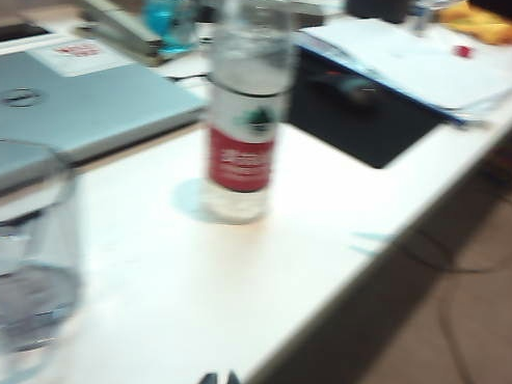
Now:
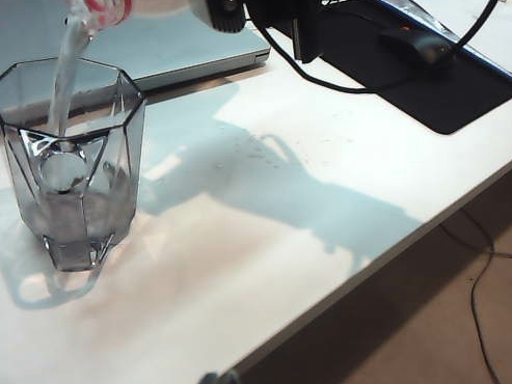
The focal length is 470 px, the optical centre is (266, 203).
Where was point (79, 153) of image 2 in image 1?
[17, 235]
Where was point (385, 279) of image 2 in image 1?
[357, 310]
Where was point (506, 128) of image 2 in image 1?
[434, 154]
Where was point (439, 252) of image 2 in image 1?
[405, 276]
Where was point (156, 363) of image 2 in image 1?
out of view
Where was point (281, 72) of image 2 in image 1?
hidden
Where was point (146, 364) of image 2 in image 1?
out of view
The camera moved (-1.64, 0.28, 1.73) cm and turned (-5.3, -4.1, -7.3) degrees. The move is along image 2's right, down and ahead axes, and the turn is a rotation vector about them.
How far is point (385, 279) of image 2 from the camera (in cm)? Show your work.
In image 1: (357, 310)
Lens distortion: small
Without the rotation = (357, 310) rotated by (5.3, 4.1, 7.3) degrees = (379, 279)
Parallax in x = 379 - 385 = -6 px, too small to triangulate
Estimated depth ≈ 143.2 cm
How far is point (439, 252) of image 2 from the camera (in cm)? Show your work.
In image 1: (405, 276)
Lens distortion: small
Without the rotation = (405, 276) rotated by (5.3, 4.1, 7.3) degrees = (433, 253)
Parallax in x = 433 - 439 = -6 px, too small to triangulate
Estimated depth ≈ 156.0 cm
